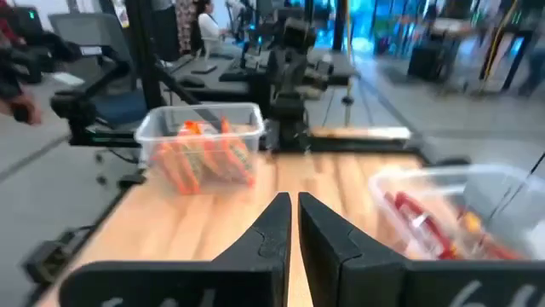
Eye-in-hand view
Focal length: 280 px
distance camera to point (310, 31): 0.5 m
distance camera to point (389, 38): 5.0 m
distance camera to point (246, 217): 0.6 m
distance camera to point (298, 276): 0.4 m
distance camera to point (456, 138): 2.8 m
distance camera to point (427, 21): 4.6 m
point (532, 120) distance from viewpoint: 3.3 m
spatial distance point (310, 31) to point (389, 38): 5.2 m
